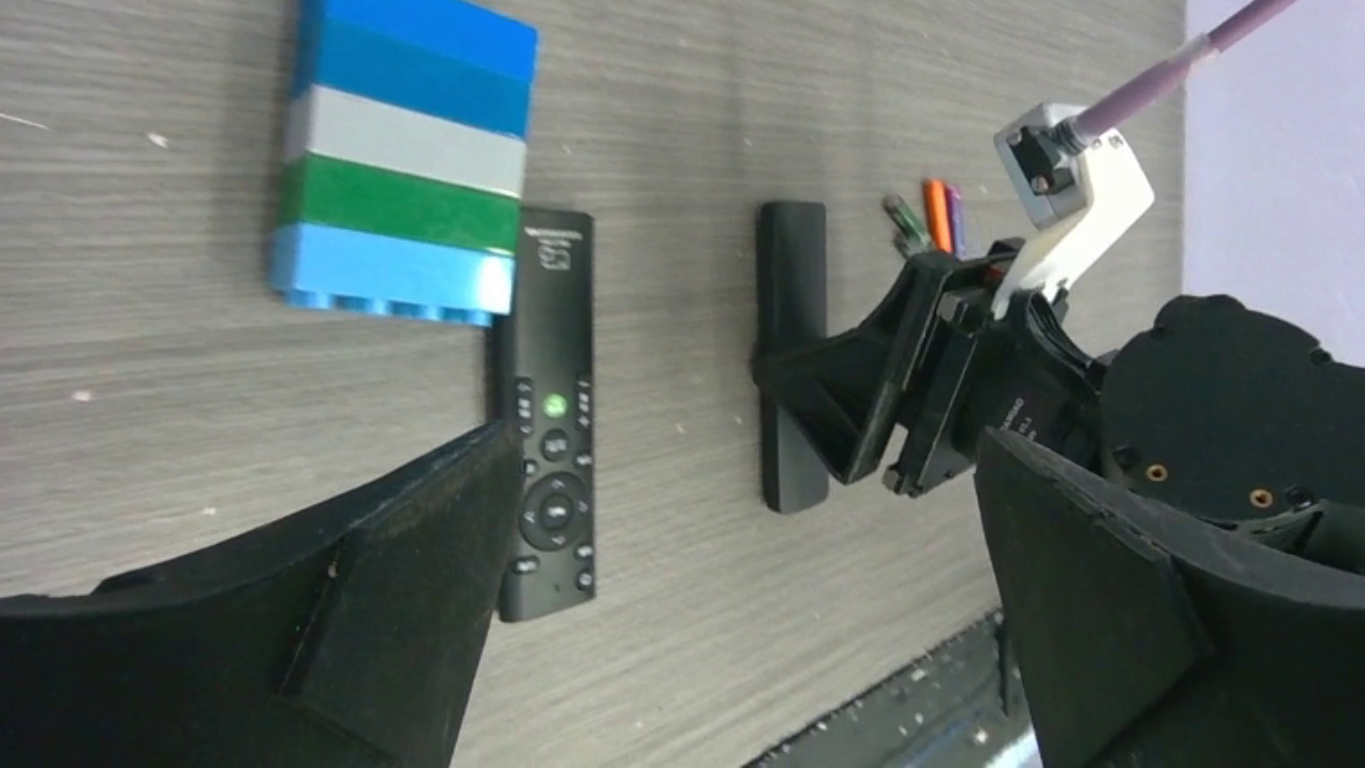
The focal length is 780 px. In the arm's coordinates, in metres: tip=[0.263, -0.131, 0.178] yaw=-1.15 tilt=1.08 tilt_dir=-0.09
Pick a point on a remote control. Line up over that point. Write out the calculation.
Remote control: at (540, 338)
Where the gripper would land: (431, 393)
Offset right in the picture ≈ 0.034 m
Offset up in the picture ≈ 0.020 m
Picture right, in the arm's axes = (cos(yaw), sin(yaw)) = (cos(-1.15), sin(-1.15)) = (0.408, -0.913)
Picture up, in the arm's axes = (-sin(yaw), cos(yaw)) = (0.913, 0.408)
Move = offset right · picture right + offset up · picture up = 0.034 · (0.408, -0.913) + 0.020 · (0.913, 0.408) = (0.032, -0.023) m
Goal = tip + move = (0.263, -0.131) + (0.032, -0.023) = (0.295, -0.154) m
Distance to move = √(0.032² + (-0.023)²) = 0.039 m
Lined up before moving (within 0.02 m)? 0.039 ≥ 0.02, so no
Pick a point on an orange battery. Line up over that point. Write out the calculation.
Orange battery: at (937, 212)
Where the gripper would land: (431, 393)
Offset right in the picture ≈ 0.292 m
Offset up in the picture ≈ 0.096 m
Picture right, in the arm's axes = (cos(yaw), sin(yaw)) = (cos(-1.15), sin(-1.15)) = (0.408, -0.913)
Picture up, in the arm's axes = (-sin(yaw), cos(yaw)) = (0.913, 0.408)
Move = offset right · picture right + offset up · picture up = 0.292 · (0.408, -0.913) + 0.096 · (0.913, 0.408) = (0.207, -0.227) m
Goal = tip + move = (0.263, -0.131) + (0.207, -0.227) = (0.470, -0.358) m
Distance to move = √(0.207² + (-0.227)²) = 0.307 m
Lined up before moving (within 0.02 m)? 0.307 ≥ 0.02, so no
